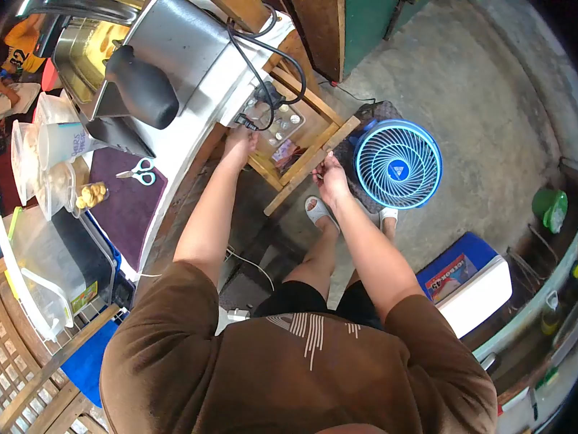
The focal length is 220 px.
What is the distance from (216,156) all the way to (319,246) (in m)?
0.676

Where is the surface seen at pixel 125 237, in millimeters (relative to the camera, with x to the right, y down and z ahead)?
(-388, 45, 425)

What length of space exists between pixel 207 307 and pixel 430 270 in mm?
1396

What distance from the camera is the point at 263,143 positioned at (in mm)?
579

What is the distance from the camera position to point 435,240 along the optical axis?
115.7cm

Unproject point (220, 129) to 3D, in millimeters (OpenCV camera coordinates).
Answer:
(-118, -153, 355)

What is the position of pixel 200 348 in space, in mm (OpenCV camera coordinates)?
(-84, 127, 175)

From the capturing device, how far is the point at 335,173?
1.497ft

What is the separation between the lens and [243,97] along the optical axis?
11.95 inches

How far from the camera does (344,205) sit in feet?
1.397

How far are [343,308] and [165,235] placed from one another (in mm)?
556

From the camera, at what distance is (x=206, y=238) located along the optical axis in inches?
14.26

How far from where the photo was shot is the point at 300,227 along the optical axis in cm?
121.1

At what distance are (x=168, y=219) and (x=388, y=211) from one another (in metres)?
1.014

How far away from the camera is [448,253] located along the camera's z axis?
123.2 cm

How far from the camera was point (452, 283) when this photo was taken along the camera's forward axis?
898 millimetres

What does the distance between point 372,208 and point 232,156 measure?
1.565 feet
